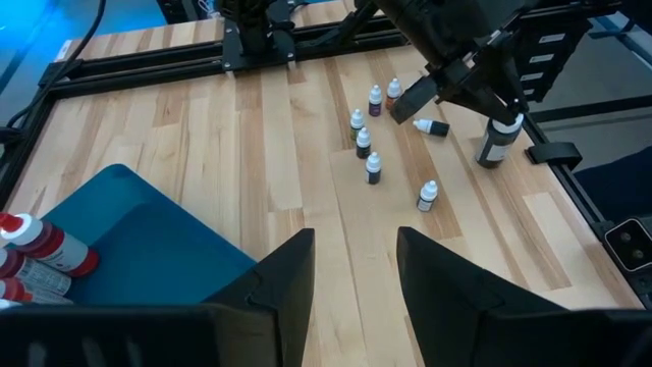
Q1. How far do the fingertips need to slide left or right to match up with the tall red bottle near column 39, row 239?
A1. left by 11.4 in

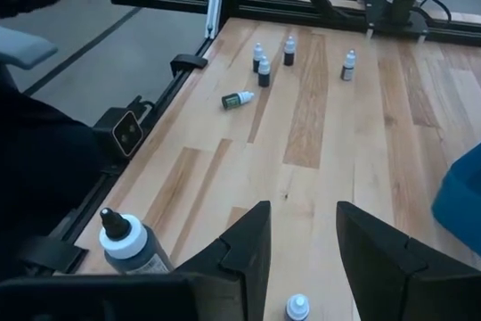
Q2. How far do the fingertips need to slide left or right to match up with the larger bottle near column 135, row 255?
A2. left by 4.2 in

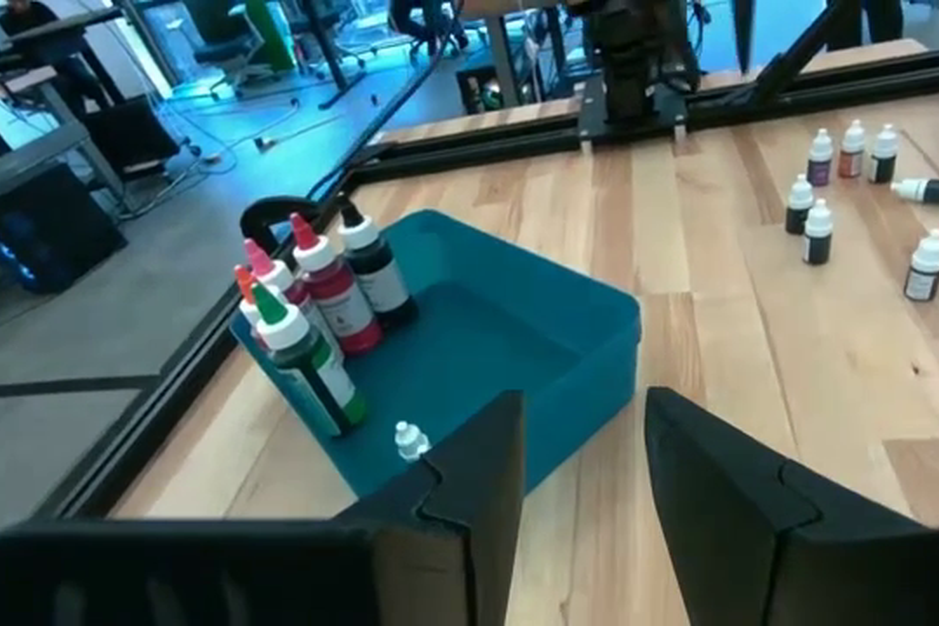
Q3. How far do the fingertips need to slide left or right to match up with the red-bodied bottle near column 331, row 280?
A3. left by 6.4 in

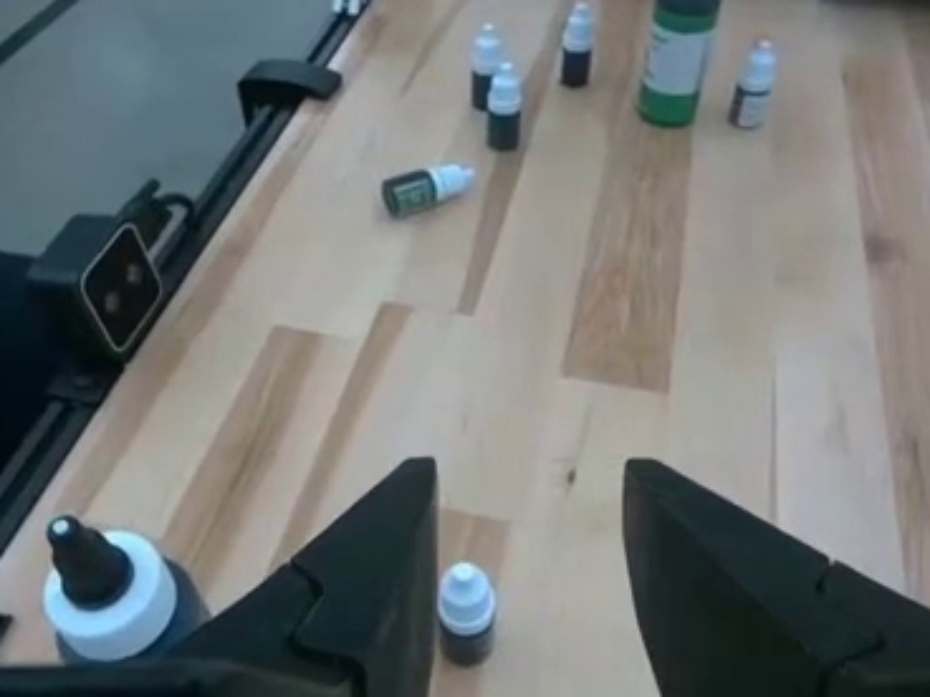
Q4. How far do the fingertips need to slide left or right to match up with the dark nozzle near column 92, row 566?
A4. left by 3.5 in

